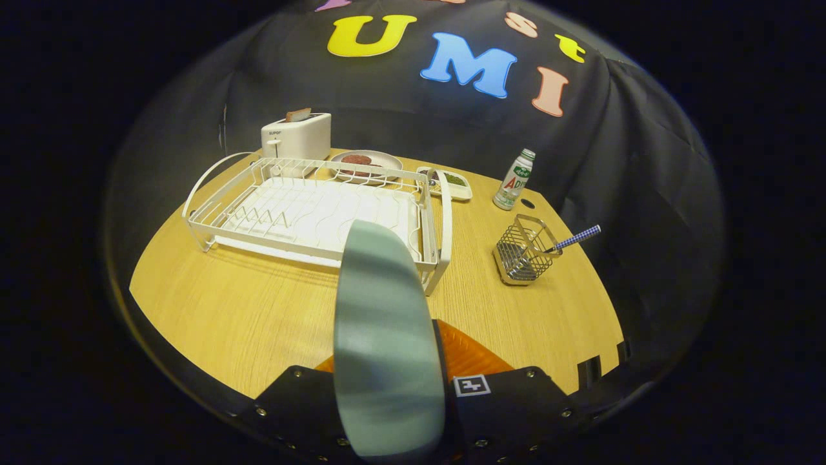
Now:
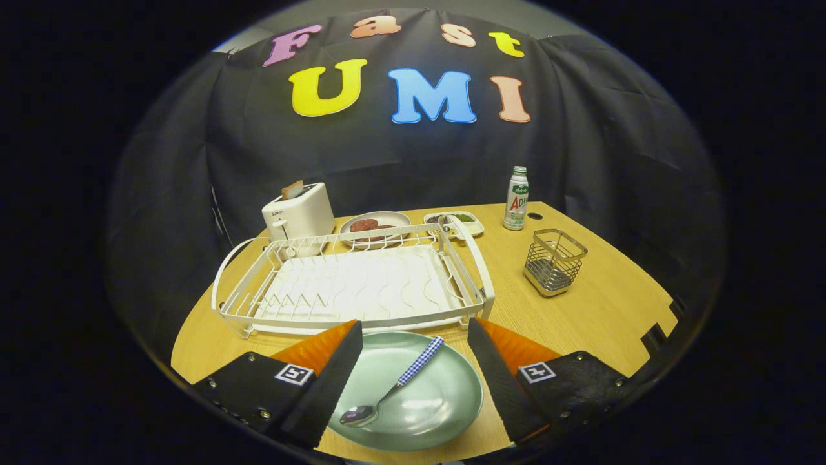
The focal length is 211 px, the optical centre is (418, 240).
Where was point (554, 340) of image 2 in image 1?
[495, 329]
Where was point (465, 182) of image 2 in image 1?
[472, 150]
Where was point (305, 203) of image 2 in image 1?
[305, 127]
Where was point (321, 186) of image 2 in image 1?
[327, 116]
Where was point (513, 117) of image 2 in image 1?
[545, 108]
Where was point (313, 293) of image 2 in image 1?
[279, 211]
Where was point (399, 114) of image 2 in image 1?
[429, 70]
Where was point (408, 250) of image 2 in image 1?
[388, 192]
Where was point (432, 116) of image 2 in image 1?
[462, 81]
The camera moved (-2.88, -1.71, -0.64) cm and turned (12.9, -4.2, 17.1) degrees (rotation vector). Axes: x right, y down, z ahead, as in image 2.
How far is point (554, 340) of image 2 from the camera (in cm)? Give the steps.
In image 1: (495, 329)
Lens distortion: too large to triangulate
Depth: about 22.2 cm
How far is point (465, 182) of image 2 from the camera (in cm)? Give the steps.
In image 1: (472, 150)
Lens distortion: too large to triangulate
Depth: about 86.7 cm
